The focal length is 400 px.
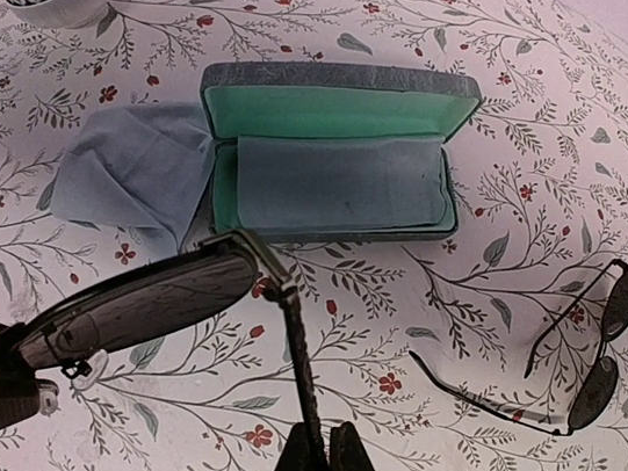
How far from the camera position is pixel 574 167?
295 mm

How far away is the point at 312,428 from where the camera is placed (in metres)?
0.079

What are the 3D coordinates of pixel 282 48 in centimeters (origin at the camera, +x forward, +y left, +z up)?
(29.9, 2.6, 15.3)

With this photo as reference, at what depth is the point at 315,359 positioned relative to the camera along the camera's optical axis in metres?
0.237

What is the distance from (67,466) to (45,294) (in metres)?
0.121

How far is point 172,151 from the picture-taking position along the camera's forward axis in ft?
0.869

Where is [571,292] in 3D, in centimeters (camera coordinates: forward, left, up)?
(26.4, -20.2, -4.5)

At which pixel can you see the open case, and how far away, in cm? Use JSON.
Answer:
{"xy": [340, 110], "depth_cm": 22.0}

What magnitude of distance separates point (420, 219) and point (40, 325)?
23.5 cm

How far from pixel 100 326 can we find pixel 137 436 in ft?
0.644

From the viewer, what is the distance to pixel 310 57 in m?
0.299

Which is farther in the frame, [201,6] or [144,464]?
[201,6]

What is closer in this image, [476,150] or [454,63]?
[476,150]

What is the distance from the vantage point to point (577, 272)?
0.269m

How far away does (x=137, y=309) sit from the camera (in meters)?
0.068

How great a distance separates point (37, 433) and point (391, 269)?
273 millimetres

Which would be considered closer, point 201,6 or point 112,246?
point 112,246

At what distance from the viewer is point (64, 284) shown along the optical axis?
0.769 ft
